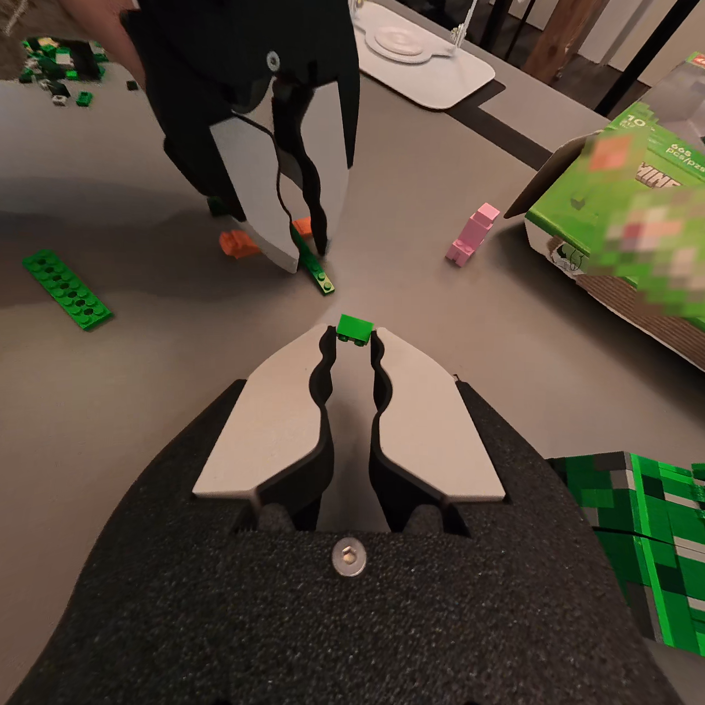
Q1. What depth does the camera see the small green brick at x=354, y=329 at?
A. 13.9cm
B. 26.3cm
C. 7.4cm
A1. A.

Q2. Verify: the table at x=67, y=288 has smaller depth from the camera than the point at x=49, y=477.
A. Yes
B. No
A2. B.

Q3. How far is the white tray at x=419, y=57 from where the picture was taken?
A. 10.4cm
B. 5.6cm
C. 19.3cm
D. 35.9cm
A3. D.

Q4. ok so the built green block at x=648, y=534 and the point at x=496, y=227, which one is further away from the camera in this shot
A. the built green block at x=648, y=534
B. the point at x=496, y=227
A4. B.

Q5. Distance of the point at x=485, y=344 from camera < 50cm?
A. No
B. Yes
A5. B.

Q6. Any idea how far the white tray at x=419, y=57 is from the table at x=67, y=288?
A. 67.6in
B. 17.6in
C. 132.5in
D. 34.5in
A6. B.

